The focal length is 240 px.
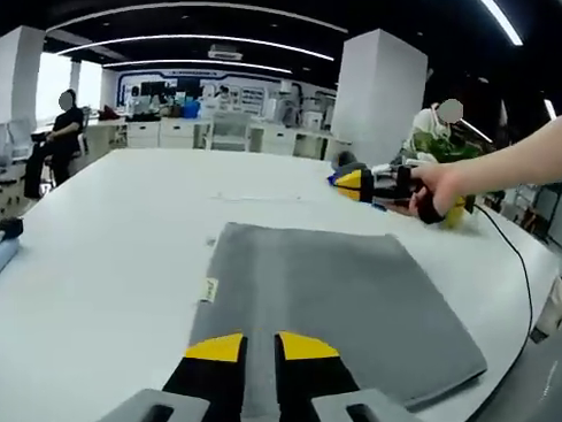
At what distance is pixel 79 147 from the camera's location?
182.6 centimetres

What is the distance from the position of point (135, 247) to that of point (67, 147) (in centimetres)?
244.9

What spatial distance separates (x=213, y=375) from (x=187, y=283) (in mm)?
235

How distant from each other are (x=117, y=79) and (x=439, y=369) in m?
7.41

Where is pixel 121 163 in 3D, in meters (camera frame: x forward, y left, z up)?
(0.728, 0.570, 0.178)

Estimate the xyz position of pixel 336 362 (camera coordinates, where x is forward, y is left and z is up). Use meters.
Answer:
(0.077, -0.021, -0.056)

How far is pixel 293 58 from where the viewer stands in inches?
202.70

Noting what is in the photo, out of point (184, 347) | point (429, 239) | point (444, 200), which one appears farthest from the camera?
point (429, 239)

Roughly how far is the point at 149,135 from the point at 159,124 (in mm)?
152

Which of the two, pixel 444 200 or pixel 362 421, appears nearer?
pixel 362 421

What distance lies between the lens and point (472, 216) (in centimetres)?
88.4

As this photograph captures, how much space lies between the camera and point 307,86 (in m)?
5.59

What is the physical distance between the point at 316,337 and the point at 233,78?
6.23 m

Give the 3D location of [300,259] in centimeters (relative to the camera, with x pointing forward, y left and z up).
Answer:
(37.5, -3.1, -7.5)

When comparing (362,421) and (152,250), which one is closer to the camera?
(362,421)

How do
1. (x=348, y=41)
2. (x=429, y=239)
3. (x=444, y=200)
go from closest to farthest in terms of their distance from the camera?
(x=444, y=200)
(x=429, y=239)
(x=348, y=41)

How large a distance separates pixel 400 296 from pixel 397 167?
0.650 feet

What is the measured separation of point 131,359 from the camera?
16.4 centimetres

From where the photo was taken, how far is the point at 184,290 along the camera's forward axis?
26.9 centimetres

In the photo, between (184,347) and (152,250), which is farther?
(152,250)

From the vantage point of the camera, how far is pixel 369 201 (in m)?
0.38

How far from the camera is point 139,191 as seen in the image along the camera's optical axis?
522mm

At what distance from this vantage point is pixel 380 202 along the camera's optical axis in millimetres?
365
